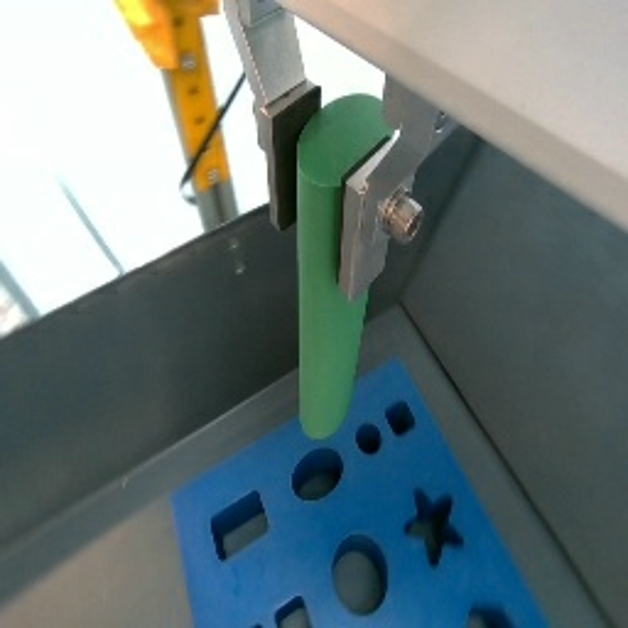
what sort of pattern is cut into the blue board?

holes in different shapes, including a star

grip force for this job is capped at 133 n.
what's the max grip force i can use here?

you can go up to 133 n.

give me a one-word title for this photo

insertion

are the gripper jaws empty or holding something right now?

they're holding a green rod.

farther from camera: pixel (322, 192) or the peg at (327, 320)? Tell me briefly.

The peg at (327, 320), by depth.

